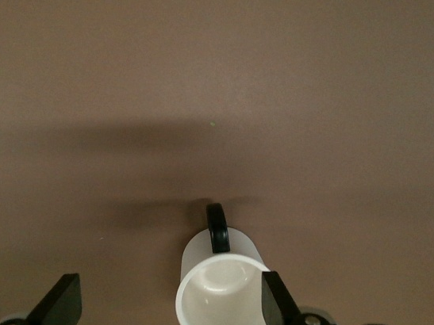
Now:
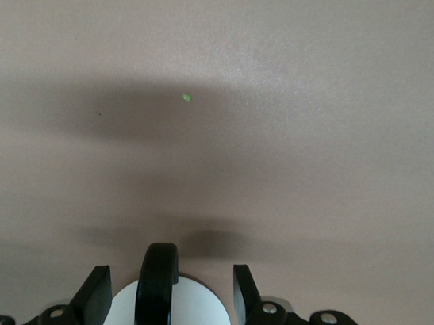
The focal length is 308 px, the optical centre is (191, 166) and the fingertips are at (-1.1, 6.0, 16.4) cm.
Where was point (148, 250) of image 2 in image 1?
[209, 207]
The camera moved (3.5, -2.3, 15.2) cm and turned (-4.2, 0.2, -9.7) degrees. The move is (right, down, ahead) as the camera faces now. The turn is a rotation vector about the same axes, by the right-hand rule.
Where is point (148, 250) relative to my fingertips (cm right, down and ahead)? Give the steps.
Same point in image 1: (209, 207)
Lens distortion: small
With the camera's turn undone = (209, 207) rotated by (4.2, -0.2, 9.7) degrees = (203, 187)
Shift in y = 187 − 250 = -63 px
Pixels from centre = 187 − 166 = 21 px
Depth = (focal length × move down − pixels from centre × move ahead) / shift = (308 × (-2.3) − 21 × 15.2) / (-63) = (-708.4 − 319.2) / (-63) = -1027.6 / (-63) = 16.3 cm
Right of the camera = (x − centre x) × depth / focal length = (148 − 191) × 16.3 / 308 = -2.3 cm
Down from the camera = (y − centre y) × depth / focal length = (250 − 166) × 16.3 / 308 = 4.4 cm
Offset = (right, down, depth) − fingertips = (-2.3, 4.4, 16.3) − (-1.1, 6.0, 16.4) = (-1.2, -1.6, -0.1) cm
Between the fingers? maybe
